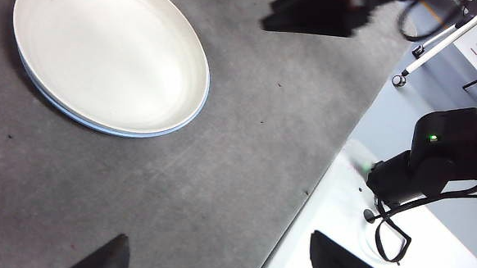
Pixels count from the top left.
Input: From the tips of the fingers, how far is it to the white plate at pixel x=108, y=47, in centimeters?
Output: approx 34.6 cm
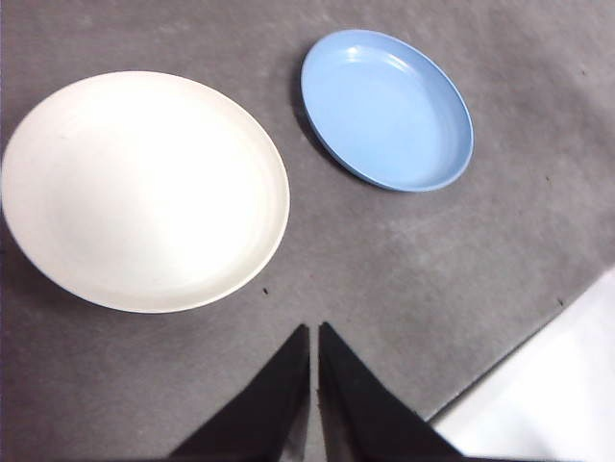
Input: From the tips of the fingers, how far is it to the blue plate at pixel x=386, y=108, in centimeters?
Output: approx 40.5 cm
